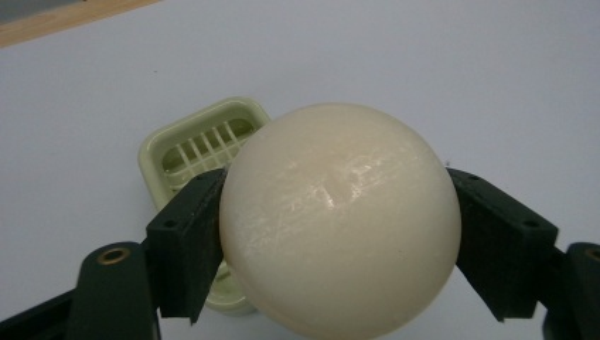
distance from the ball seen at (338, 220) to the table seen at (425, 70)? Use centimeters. 24 cm
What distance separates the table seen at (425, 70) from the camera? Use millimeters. 265 mm
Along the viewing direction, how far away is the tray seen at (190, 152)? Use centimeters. 21 cm
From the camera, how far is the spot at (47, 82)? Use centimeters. 25 cm
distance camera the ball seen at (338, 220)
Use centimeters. 7 cm
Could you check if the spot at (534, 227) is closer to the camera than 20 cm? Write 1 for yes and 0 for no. 1
